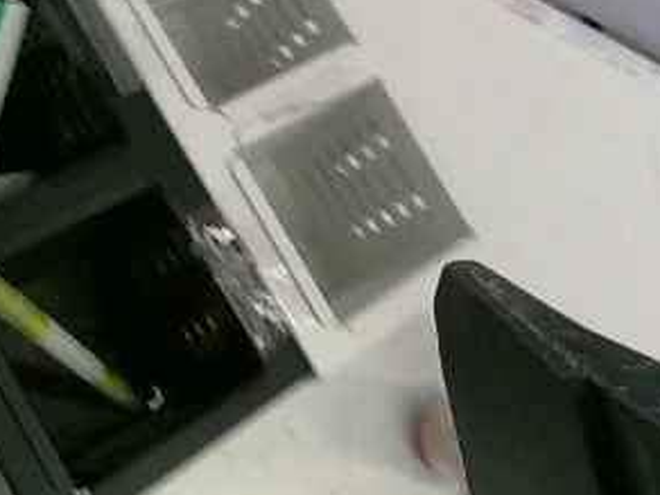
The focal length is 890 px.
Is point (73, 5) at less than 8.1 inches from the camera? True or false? False.
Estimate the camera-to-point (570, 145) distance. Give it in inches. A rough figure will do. 23 inches.
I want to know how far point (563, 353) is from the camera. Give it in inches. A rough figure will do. 4 inches.
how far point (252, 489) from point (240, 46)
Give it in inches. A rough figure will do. 8 inches.
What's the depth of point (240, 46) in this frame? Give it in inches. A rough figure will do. 17 inches.
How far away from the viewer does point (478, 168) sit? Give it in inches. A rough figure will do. 22 inches.
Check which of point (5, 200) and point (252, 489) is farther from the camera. Point (252, 489).
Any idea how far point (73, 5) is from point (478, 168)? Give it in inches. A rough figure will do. 12 inches.
